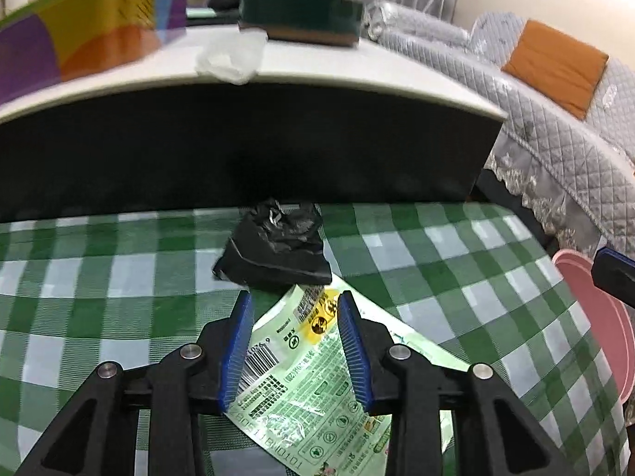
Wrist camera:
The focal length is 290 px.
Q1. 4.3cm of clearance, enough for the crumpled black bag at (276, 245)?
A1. No

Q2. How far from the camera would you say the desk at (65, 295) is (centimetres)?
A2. Around 13.3cm.

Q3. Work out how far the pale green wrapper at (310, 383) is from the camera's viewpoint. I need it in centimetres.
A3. Depth: 12.2cm.

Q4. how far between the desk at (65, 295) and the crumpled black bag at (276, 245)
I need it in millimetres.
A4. 143mm or so.

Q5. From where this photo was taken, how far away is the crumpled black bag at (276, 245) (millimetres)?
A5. The crumpled black bag at (276, 245) sits about 164mm away.

